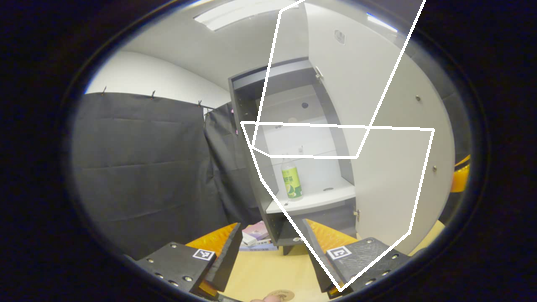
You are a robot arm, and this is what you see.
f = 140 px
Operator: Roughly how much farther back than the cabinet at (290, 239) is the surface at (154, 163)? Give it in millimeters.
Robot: 234 mm.
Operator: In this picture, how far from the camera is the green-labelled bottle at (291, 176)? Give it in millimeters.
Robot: 536 mm.
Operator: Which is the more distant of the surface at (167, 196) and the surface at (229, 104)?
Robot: The surface at (229, 104).
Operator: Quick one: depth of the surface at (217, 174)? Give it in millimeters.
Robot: 1231 mm.
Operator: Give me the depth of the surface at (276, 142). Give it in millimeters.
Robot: 796 mm.
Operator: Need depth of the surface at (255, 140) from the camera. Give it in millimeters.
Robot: 632 mm.
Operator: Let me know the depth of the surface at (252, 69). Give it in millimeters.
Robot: 501 mm.
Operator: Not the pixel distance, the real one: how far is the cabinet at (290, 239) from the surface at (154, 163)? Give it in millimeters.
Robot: 1087 mm.
